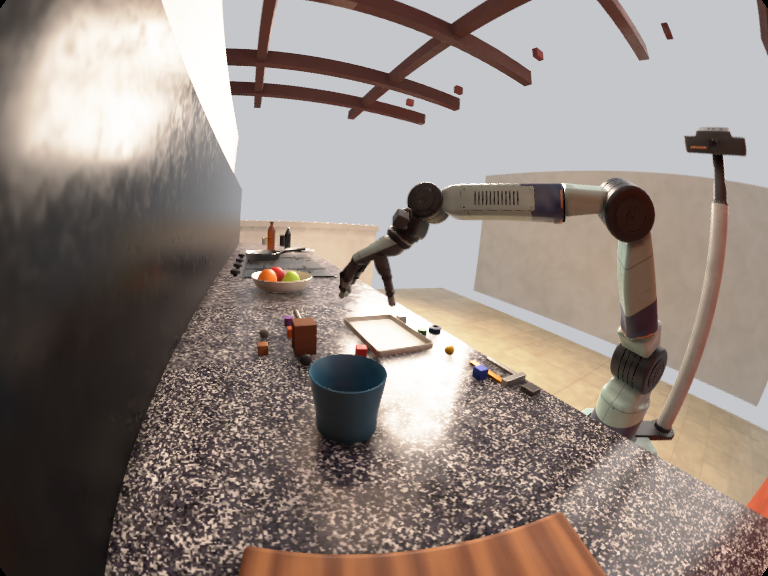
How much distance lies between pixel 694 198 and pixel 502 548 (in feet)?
14.36

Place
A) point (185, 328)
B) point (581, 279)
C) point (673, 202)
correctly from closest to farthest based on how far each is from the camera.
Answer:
1. point (185, 328)
2. point (673, 202)
3. point (581, 279)

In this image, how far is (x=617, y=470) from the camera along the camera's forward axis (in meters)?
0.27

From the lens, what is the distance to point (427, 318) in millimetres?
3888

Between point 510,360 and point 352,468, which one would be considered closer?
point 352,468

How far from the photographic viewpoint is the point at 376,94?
3067 millimetres

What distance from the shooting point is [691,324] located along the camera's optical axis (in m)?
2.07

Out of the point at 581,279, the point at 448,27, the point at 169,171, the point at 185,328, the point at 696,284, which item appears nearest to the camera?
the point at 169,171

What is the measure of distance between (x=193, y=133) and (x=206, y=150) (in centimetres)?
23.5

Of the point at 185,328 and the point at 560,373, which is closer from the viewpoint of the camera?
the point at 185,328

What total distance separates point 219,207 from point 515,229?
496.4cm

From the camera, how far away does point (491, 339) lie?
10.672 ft

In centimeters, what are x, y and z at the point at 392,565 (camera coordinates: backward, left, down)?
(-16.9, -0.8, 24.7)

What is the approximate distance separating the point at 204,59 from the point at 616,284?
16.166 ft

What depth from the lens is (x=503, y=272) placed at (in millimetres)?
5237

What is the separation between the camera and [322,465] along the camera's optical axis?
1.026 feet

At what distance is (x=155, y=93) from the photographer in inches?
11.29

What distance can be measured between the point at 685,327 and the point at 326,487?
431.9cm

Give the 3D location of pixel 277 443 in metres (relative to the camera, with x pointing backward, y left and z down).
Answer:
(-0.338, 0.148, 0.216)

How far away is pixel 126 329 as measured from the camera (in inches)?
11.57

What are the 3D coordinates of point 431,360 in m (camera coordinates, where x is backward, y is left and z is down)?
(-0.646, -0.111, 0.169)

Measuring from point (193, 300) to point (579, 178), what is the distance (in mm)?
4960

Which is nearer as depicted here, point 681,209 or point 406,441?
point 406,441
